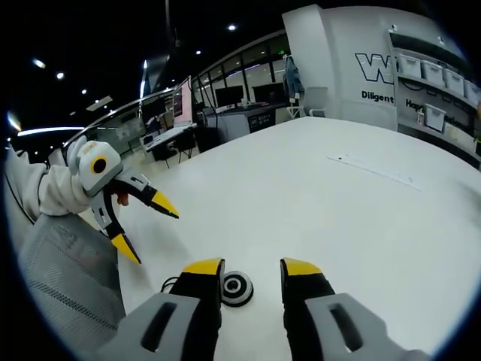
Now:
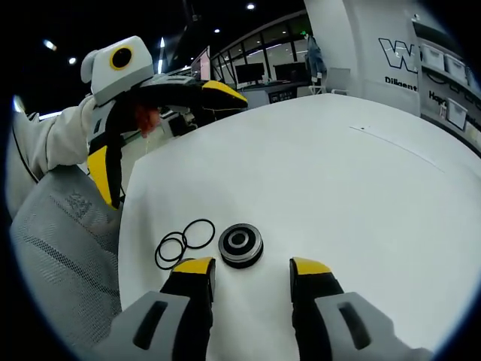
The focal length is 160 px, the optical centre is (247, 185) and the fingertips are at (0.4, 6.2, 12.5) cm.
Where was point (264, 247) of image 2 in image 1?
[254, 288]
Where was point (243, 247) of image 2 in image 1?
[236, 292]
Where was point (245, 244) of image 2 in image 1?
[238, 290]
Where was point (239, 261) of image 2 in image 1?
[235, 303]
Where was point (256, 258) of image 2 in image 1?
[249, 298]
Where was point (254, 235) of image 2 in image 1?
[245, 281]
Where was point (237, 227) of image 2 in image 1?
[230, 274]
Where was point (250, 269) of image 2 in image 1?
[244, 306]
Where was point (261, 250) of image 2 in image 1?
[252, 291]
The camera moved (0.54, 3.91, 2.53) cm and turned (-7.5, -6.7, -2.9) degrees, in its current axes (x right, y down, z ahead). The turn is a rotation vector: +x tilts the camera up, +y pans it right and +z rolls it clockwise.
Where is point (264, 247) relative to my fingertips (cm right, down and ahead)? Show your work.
Same point in image 1: (254, 288)
Lens distortion: too large to triangulate
Depth by eye ≈ 14.9 cm
Right of the camera ≈ 1.7 cm
Down from the camera ≈ 6.2 cm
Offset = (right, down, depth) − fingertips = (1.7, 6.2, 14.9) − (0.4, 6.2, 12.5) = (1.3, 0.0, 2.4) cm
Between the fingers? no
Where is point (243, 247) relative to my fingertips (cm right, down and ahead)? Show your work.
Same point in image 1: (236, 292)
Lens distortion: too large to triangulate
Depth by eye ≈ 13.3 cm
Right of the camera ≈ -0.4 cm
Down from the camera ≈ 5.5 cm
Offset = (right, down, depth) − fingertips = (-0.4, 5.5, 13.3) − (0.4, 6.2, 12.5) = (-0.8, -0.7, 0.8) cm
Between the fingers? maybe
